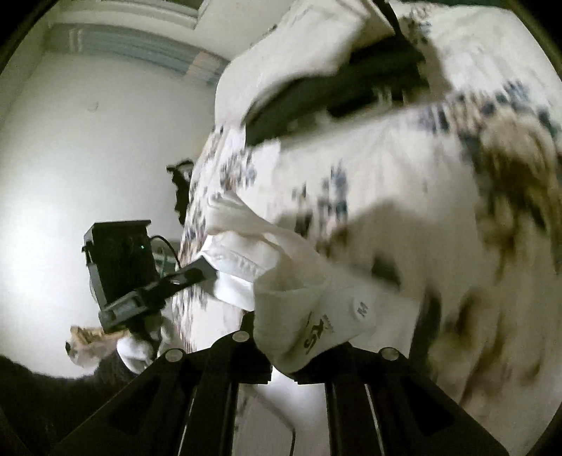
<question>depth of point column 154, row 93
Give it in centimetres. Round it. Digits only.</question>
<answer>134</answer>
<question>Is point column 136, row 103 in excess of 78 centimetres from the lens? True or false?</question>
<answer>true</answer>
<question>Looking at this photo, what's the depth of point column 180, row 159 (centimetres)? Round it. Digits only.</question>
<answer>160</answer>
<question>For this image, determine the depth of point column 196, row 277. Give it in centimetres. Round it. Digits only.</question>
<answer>17</answer>
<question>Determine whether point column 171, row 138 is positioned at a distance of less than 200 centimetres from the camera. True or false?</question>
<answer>true</answer>
